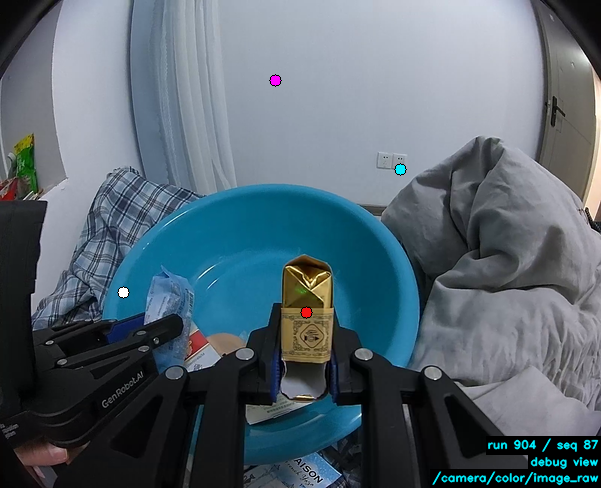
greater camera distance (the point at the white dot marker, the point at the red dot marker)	The point at the white dot marker
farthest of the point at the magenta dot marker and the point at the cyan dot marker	The point at the cyan dot marker
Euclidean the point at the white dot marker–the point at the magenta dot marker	1146 mm
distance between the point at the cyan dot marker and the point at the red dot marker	1301 mm
